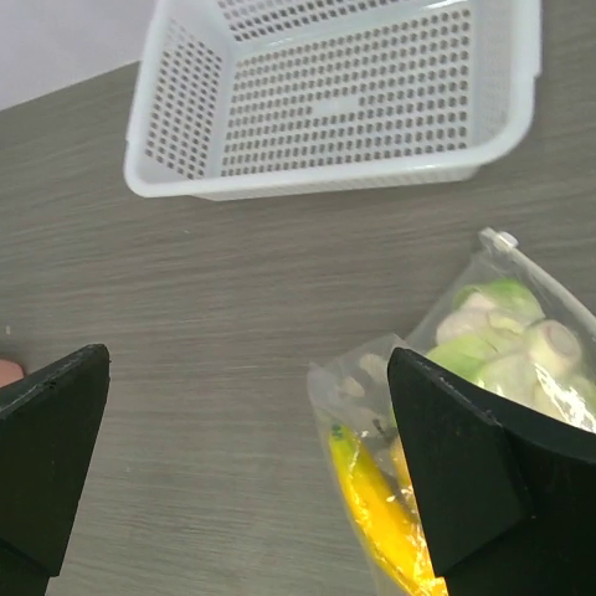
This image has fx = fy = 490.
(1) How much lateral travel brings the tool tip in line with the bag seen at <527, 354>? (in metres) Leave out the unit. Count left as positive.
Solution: -0.17
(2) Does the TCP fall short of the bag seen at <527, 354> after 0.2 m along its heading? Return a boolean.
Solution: False
